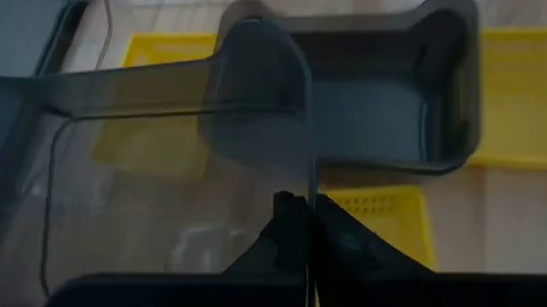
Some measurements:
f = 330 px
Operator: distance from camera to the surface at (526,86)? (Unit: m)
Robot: 0.303 m
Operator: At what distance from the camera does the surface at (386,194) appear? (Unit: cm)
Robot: 25.4 cm
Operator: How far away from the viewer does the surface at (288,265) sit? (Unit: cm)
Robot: 6.2 cm
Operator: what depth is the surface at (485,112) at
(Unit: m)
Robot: 0.307 m
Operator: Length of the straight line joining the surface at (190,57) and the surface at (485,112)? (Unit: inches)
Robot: 12.4 in
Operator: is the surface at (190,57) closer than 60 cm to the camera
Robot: yep
